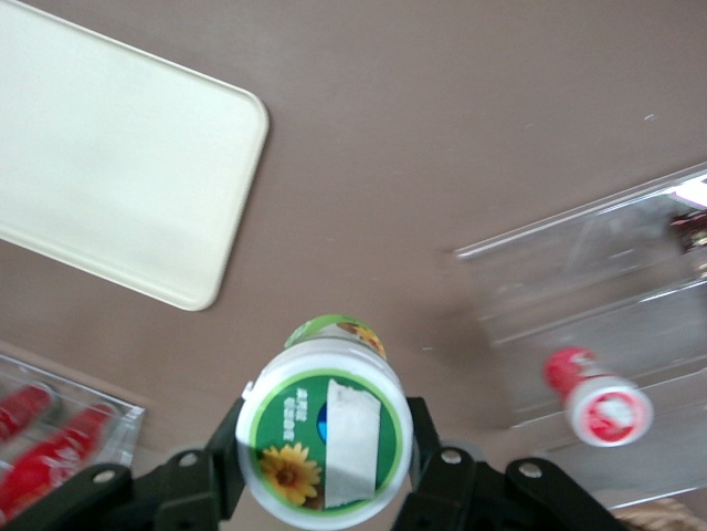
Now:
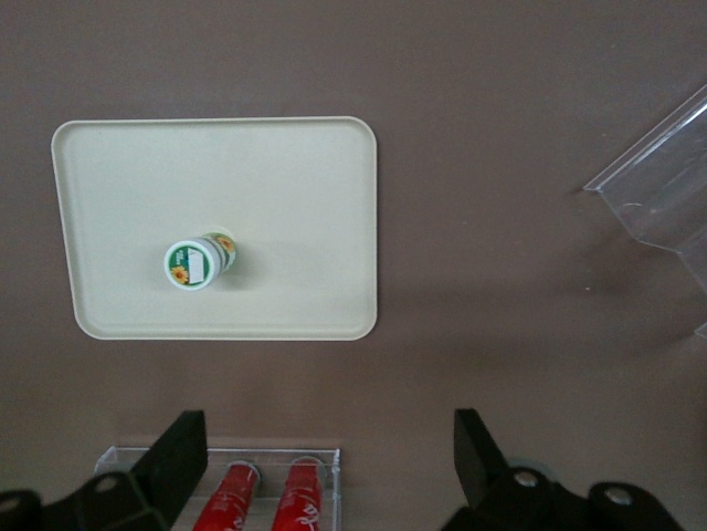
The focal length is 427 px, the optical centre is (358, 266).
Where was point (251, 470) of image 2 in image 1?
[46, 396]
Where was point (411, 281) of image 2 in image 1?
[260, 276]
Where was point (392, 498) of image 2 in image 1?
hidden
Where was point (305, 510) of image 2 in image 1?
[58, 452]
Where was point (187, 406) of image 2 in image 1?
[8, 312]
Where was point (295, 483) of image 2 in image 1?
[73, 424]
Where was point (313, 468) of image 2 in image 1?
[103, 416]
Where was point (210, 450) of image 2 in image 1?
[17, 362]
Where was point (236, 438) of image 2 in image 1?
[48, 360]
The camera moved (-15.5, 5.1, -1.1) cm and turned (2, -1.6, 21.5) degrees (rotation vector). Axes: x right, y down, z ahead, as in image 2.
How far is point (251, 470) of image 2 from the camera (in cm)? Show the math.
Same point in image 1: (46, 396)
Lens distortion: small
With the camera's turn undone = (46, 396) rotated by (-2, 1.6, -21.5) degrees = (130, 513)
Parallax in x = 130 - 251 = -121 px
Pixels from centre = 130 - 358 = -228 px
Depth = (focal length · move right - pixels from centre · move ahead) / parallax = (427 · (-15.5) - (-228) · (-1.1)) / (-121) = (-6618.5 - 250.8) / (-121) = -6869.3 / (-121) = 56.8 cm
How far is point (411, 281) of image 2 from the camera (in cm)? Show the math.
Same point in image 1: (260, 276)
Lens distortion: small
With the camera's turn undone = (260, 276) rotated by (-2, 1.6, -21.5) degrees = (285, 323)
Parallax in x = 285 - 411 = -126 px
Pixels from centre = 285 - 358 = -73 px
Depth = (focal length · move right - pixels from centre · move ahead) / parallax = (427 · (-15.5) - (-73) · (-1.1)) / (-126) = (-6618.5 - 80.3) / (-126) = -6698.8 / (-126) = 53.2 cm
